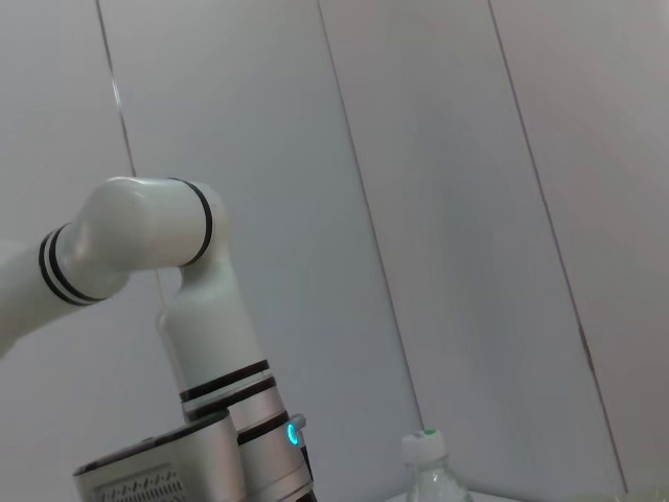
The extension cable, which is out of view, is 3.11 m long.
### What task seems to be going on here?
No clear task can be made out from this view.

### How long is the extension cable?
3.11 m

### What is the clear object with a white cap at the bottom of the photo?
A plastic bottle

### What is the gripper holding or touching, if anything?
No gripper fingers are in view, and nothing can be seen being held.

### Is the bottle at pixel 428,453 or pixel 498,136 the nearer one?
The bottle at pixel 428,453, by the look of it.

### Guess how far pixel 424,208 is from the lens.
About 926mm from the camera.

